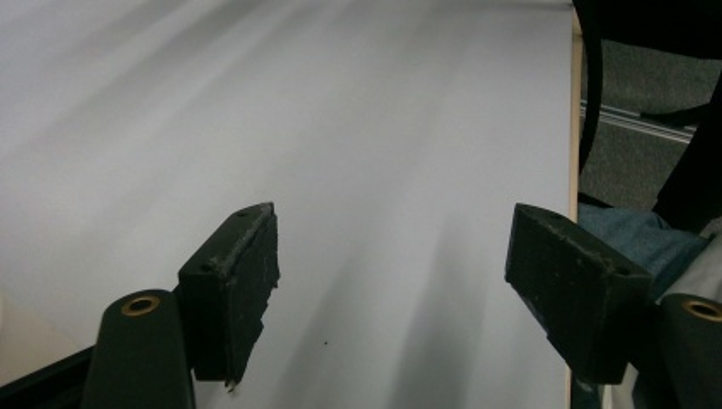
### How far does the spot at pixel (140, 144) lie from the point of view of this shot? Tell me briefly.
About 17.7 centimeters from the camera.

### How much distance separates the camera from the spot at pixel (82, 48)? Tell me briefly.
About 22.1 centimeters.

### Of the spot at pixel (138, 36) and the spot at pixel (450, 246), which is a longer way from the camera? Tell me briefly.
It's the spot at pixel (138, 36).

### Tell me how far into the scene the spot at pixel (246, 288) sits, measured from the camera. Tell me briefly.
Approximately 7.3 centimeters.

